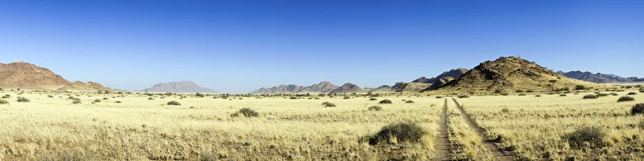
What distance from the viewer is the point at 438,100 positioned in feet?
186

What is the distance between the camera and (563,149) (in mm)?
9492

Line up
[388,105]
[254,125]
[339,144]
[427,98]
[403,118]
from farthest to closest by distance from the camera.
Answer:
[427,98] → [388,105] → [403,118] → [254,125] → [339,144]

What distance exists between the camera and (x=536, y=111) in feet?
82.3

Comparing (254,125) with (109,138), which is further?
(254,125)

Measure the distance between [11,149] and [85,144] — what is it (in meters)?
2.04

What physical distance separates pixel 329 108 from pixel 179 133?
20.4 metres

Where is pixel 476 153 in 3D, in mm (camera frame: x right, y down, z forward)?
(4791, 2261, 9852)

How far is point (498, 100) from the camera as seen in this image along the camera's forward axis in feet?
159

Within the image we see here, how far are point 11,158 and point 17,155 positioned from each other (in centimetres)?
38

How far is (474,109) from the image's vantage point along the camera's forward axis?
1161 inches

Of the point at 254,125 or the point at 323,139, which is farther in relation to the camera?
the point at 254,125

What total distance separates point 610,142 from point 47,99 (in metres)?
62.9

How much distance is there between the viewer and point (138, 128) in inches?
627

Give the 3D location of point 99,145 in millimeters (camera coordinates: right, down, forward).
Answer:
(-8428, 2476, 12062)

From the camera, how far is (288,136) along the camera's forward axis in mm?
13492

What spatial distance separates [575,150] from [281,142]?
9.60 meters

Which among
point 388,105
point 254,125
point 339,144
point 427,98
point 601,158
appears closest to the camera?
point 601,158

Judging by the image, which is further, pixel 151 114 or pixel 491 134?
pixel 151 114

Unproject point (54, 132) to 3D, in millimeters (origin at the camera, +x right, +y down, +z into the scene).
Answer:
(-11514, 2231, 13703)

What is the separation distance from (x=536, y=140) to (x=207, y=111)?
88.6 ft

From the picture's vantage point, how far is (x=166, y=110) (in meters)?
30.9

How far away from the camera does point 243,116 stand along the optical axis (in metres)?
23.4
